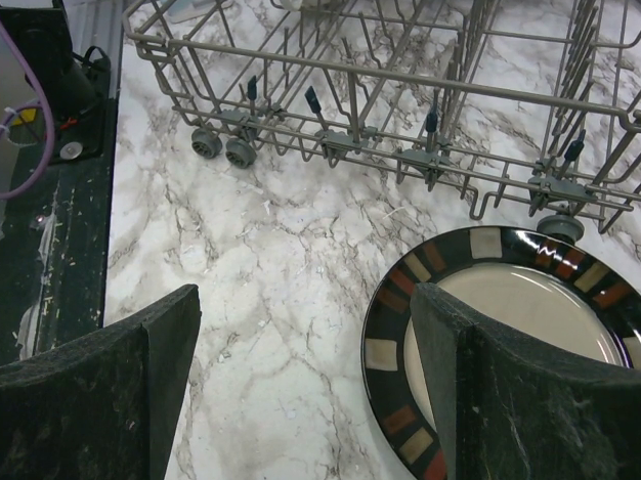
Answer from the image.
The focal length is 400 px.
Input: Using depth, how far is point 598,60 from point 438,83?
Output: 35.6cm
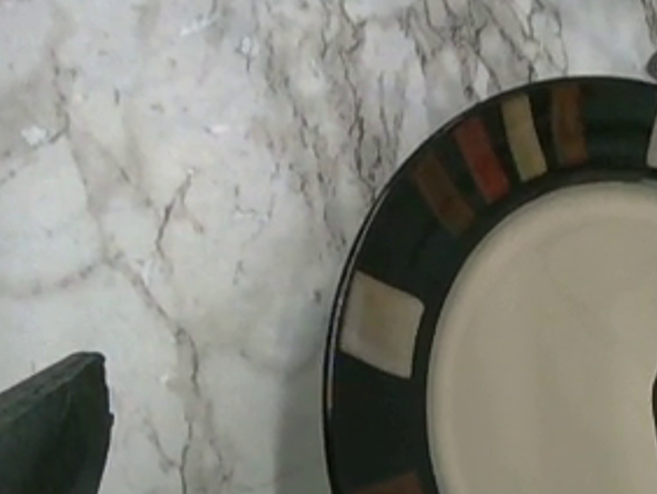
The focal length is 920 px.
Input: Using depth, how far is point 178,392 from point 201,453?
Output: 1.8cm
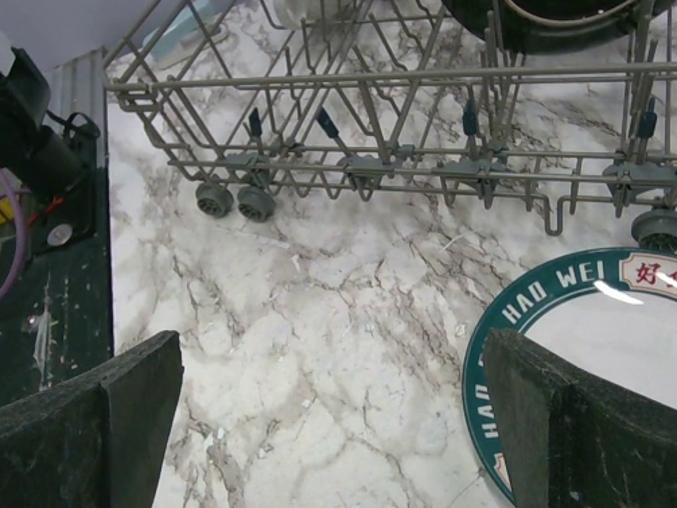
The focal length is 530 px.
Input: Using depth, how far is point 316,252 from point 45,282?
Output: 28.7cm
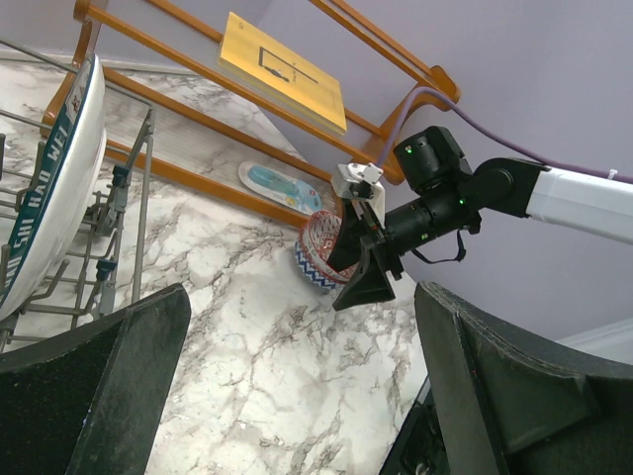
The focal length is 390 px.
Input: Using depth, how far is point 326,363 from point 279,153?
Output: 40.7cm
